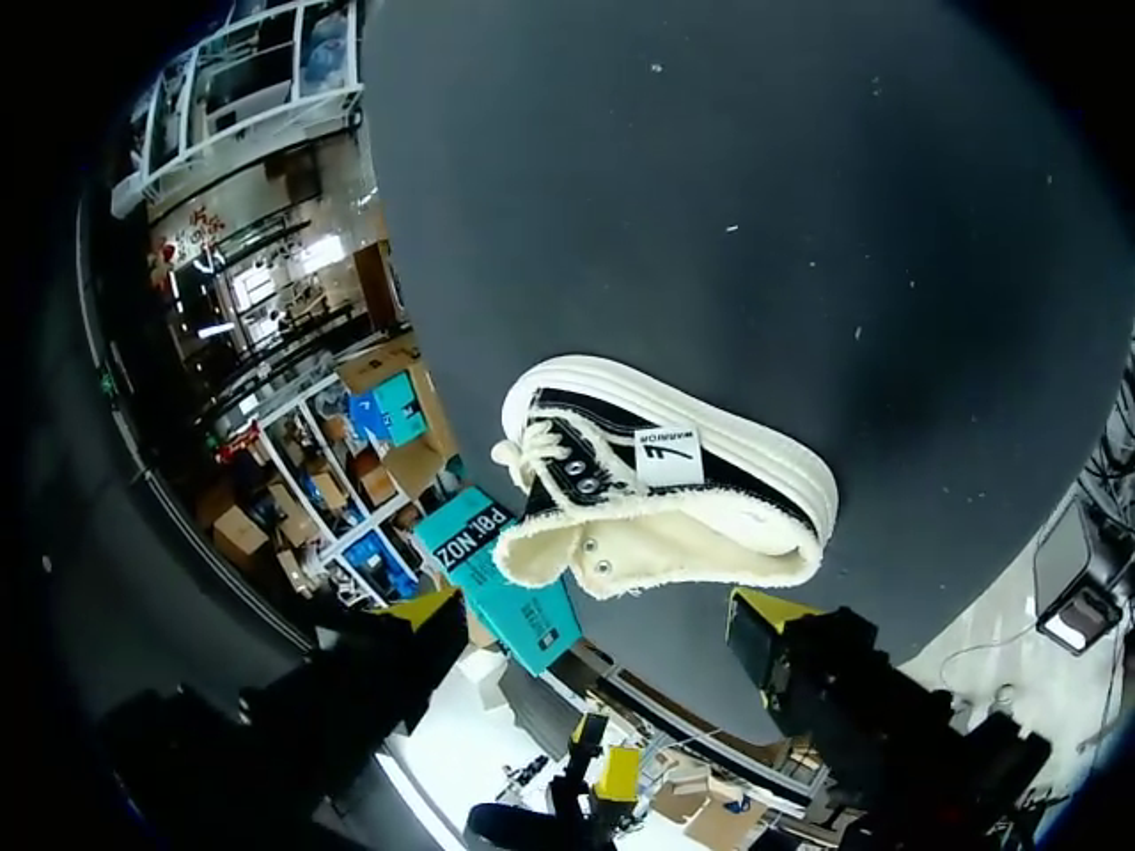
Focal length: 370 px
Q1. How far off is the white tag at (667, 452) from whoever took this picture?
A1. approx. 0.193m

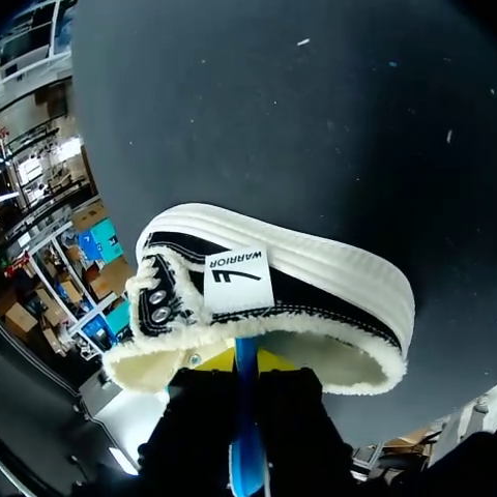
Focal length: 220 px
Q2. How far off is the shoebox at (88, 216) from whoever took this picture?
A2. approx. 1.221m

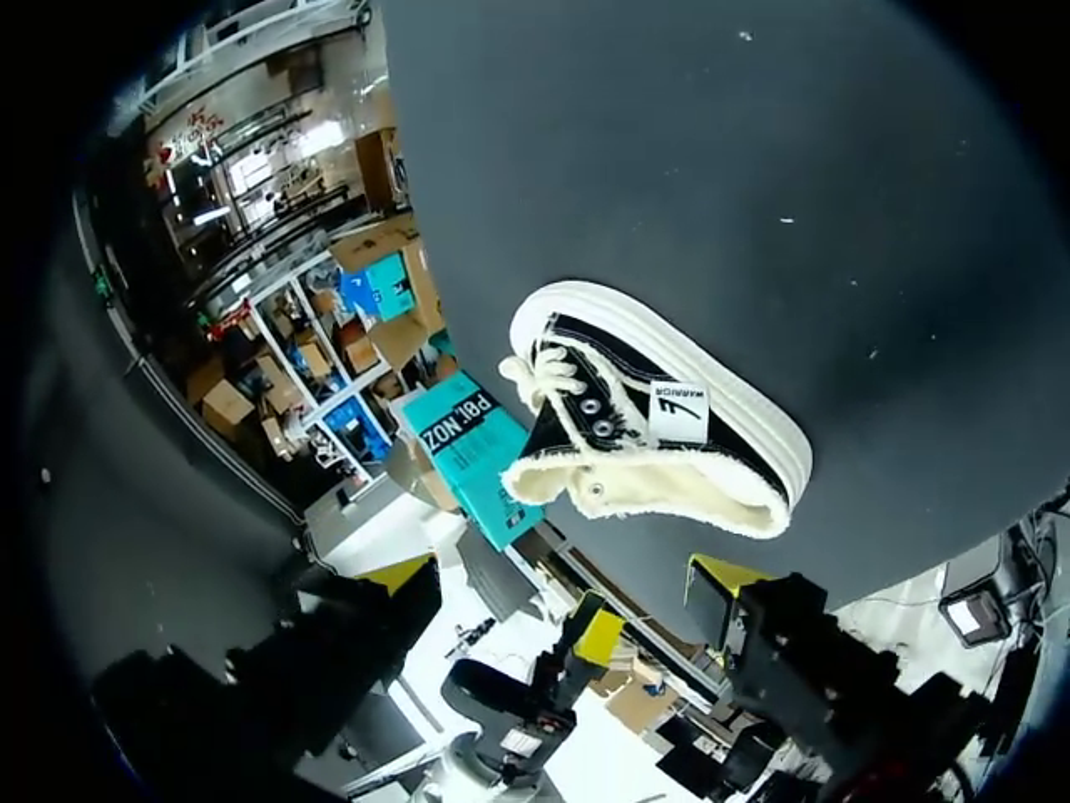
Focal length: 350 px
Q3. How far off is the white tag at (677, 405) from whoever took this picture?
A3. approx. 0.190m

